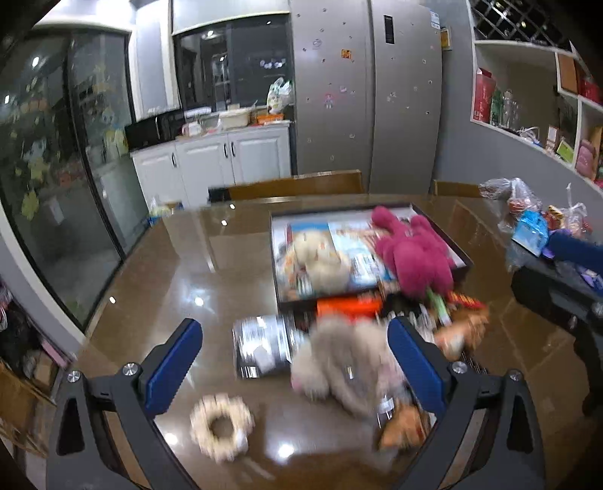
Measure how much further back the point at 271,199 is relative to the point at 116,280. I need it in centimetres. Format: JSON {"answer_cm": 21.6}
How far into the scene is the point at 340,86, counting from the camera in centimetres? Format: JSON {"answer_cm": 98.9}
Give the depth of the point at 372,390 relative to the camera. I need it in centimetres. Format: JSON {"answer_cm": 18.2}
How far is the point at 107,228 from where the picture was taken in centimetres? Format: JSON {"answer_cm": 135.8}
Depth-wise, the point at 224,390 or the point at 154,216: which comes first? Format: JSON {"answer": "point at 224,390"}
